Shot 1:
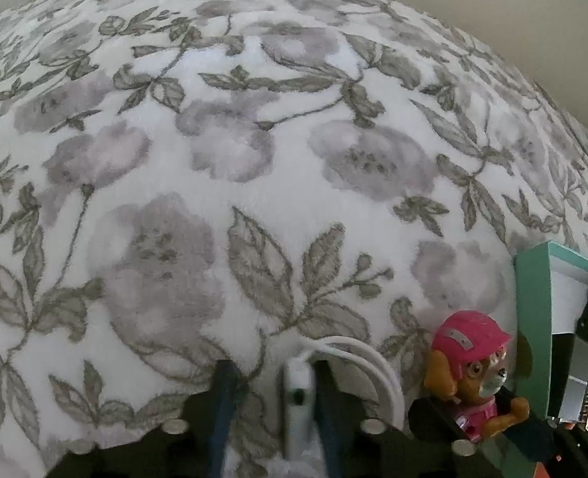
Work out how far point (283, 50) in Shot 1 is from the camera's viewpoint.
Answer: 184 mm
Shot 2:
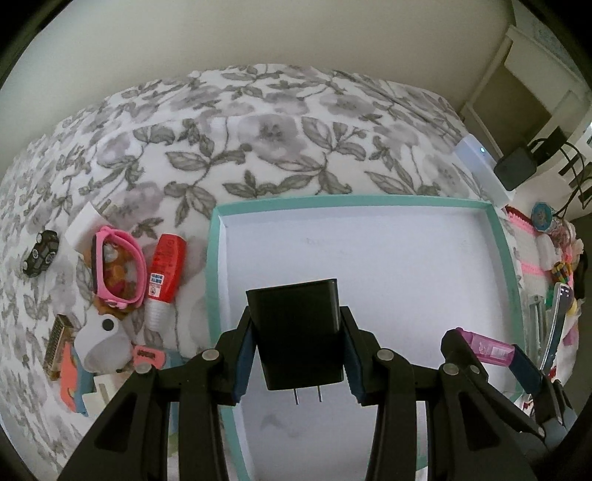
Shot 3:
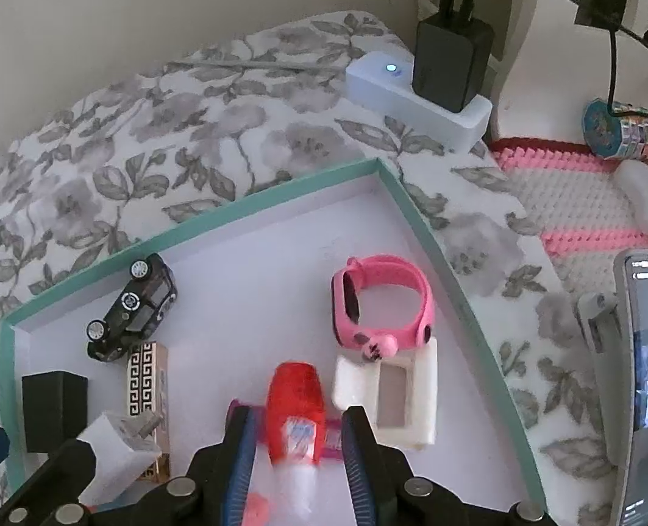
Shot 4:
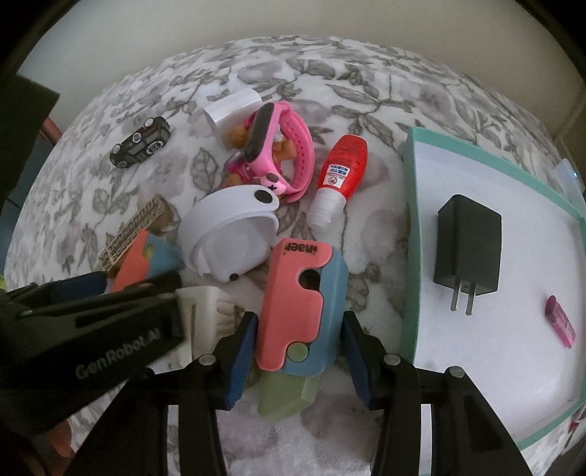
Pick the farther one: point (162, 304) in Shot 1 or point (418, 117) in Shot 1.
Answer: point (418, 117) in Shot 1
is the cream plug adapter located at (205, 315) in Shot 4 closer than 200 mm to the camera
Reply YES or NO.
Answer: YES
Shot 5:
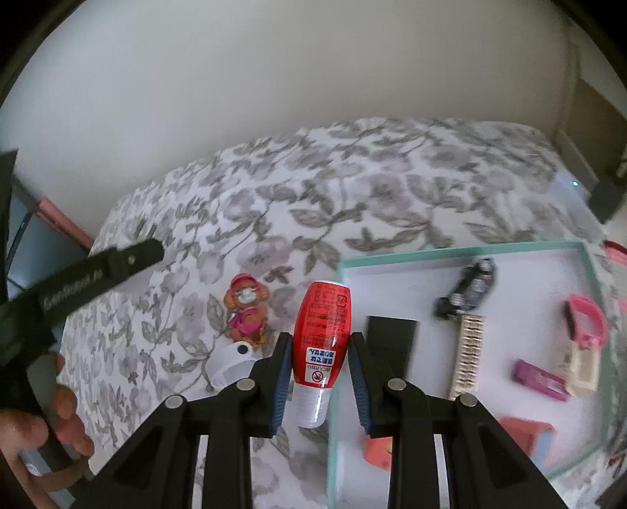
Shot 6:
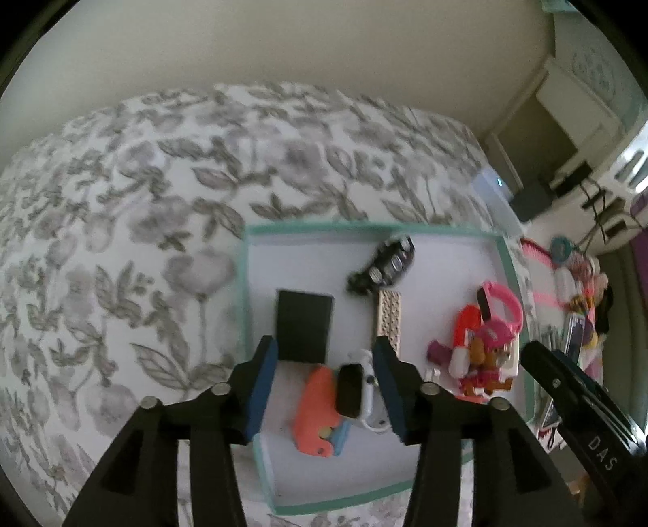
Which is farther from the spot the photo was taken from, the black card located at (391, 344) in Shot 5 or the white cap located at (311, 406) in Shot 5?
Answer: the black card
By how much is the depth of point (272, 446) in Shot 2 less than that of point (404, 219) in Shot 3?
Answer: 96 mm
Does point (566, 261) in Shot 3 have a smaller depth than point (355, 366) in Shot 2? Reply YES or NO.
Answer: NO
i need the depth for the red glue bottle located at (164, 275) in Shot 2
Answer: 147 mm
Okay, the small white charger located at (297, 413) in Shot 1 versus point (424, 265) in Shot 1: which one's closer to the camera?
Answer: the small white charger located at (297, 413) in Shot 1
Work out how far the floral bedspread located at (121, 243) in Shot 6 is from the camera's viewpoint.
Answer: 193 mm
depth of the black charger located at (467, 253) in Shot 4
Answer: 98 mm
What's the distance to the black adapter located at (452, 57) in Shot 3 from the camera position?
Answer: 208 mm
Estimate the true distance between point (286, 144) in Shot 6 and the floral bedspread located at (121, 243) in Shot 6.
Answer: 211 mm
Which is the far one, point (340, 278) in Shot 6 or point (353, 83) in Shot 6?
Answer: point (353, 83) in Shot 6
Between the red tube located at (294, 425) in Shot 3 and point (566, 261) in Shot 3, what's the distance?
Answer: 215 mm
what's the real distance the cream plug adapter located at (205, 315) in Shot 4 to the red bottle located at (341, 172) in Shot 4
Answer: 113 mm
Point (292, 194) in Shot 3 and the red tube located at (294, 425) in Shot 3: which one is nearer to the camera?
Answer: the red tube located at (294, 425) in Shot 3
